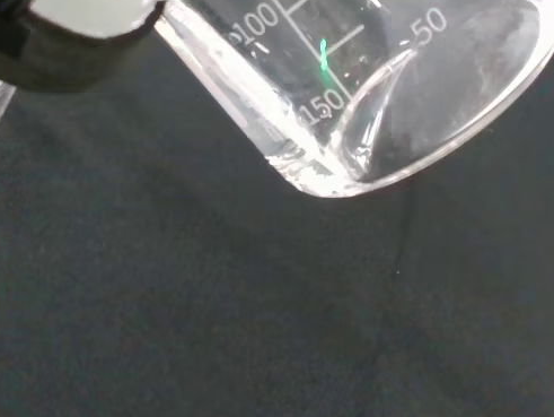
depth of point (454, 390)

30.7 cm

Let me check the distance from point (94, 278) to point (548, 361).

24.3 cm

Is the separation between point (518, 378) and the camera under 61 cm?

yep

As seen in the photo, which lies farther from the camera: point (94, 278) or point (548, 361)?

point (548, 361)

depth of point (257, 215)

28.9 cm

